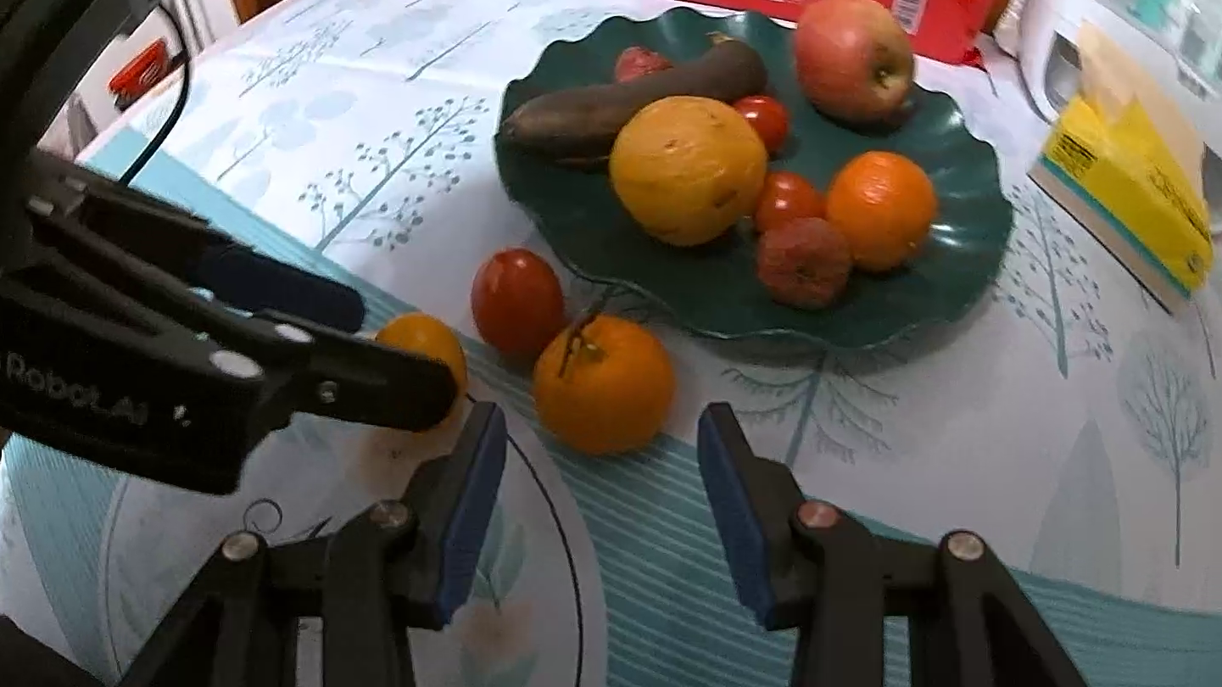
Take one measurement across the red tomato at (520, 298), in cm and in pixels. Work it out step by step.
Physical size ≈ 3.2 cm
Edges: (483, 339), (550, 266)
Size in pixels = √((550 − 483)² + (339 − 266)²) = 99 px
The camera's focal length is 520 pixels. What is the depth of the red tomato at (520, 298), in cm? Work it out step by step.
Depth = focal length × physical size / size in pixels = 520 × 3.2 / 99 = 16.8 cm
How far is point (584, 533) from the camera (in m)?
0.14
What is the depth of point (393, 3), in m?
0.42
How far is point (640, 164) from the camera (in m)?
0.17
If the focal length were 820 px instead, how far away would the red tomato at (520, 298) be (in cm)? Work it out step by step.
Depth = focal length × physical size / size in pixels = 820 × 3.2 / 99 = 26.5 cm
